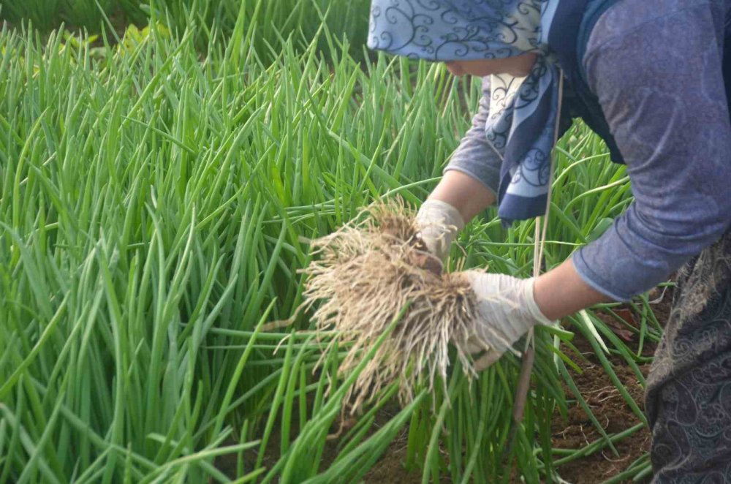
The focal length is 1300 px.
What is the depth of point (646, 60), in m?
1.208
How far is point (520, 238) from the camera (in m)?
1.718
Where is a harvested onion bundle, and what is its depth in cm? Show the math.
Position in the image: (377, 298)
Opposite edges: (349, 224), (430, 387)
Apparent span = sqrt((430 - 349)**2 + (387 - 224)**2) = 182 px
Actual span ~ 19.2 cm
Depth = focal length * actual span / apparent span = 1300 * 19.2 / 182 = 137.1 cm
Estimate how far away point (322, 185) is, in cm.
178.6
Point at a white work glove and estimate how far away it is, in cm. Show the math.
Position in the image: (501, 314)
Opposite edges: (486, 367), (509, 275)
Apparent span = sqrt((509 - 486)**2 + (367 - 275)**2) = 95 px
Actual span ~ 9.9 cm
Depth = focal length * actual span / apparent span = 1300 * 9.9 / 95 = 135.5 cm
